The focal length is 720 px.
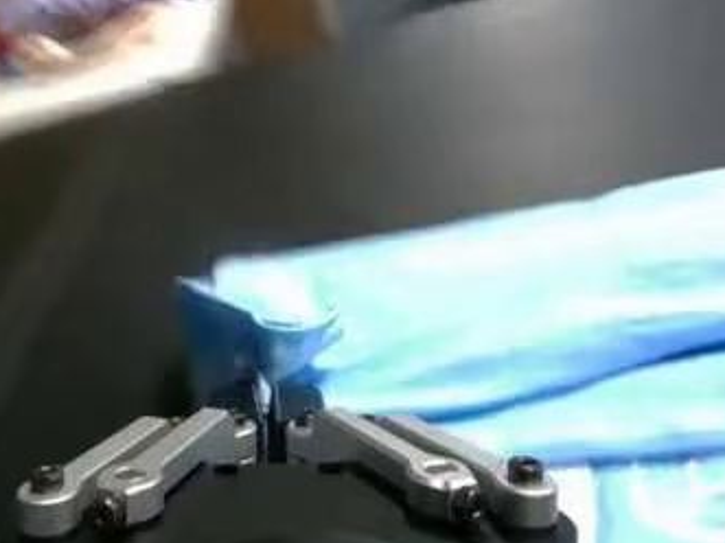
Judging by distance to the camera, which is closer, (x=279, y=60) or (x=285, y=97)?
(x=285, y=97)

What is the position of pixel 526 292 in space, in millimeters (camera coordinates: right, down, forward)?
(55, 7, 263)

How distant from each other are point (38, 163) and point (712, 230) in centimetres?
42.9

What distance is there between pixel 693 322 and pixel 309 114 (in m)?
0.278

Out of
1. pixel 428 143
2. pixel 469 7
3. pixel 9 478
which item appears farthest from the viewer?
pixel 469 7

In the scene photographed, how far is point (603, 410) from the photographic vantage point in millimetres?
224

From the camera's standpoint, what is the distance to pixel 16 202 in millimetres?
448

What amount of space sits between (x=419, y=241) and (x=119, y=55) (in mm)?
556

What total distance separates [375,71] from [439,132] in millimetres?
123

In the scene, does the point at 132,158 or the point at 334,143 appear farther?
the point at 132,158

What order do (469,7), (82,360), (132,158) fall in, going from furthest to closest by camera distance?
(469,7) → (132,158) → (82,360)

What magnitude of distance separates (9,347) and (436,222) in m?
0.199

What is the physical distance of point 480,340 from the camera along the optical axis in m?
0.250

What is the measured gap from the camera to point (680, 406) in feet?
0.723

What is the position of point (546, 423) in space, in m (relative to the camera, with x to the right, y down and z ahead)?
(0.056, 0.047, 0.243)

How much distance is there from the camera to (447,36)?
1.723ft

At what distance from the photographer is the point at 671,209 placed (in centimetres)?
28.3

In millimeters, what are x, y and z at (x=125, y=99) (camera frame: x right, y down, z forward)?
(-199, -145, 578)

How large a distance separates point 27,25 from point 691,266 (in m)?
0.724

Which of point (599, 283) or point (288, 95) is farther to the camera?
point (288, 95)

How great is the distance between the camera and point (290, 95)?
0.498 meters

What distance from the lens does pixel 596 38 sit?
0.460 meters

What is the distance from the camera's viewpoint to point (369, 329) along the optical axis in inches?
10.70
